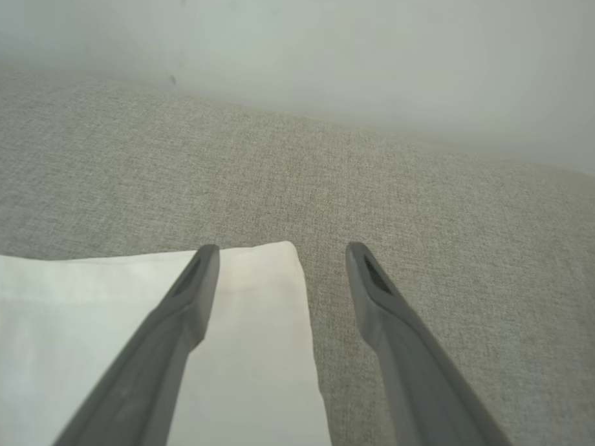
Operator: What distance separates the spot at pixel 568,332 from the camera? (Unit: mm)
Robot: About 121 mm from the camera.
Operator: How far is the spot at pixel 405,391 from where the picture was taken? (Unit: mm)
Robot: Depth: 63 mm.
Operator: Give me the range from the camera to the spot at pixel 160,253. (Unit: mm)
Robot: Approximately 124 mm.
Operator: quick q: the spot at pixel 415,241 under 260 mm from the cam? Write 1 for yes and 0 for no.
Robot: 1
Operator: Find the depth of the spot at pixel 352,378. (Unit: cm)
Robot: The spot at pixel 352,378 sits about 10.4 cm away.
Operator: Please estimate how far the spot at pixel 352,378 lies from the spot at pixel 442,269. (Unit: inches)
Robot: My estimate is 2.4 in.
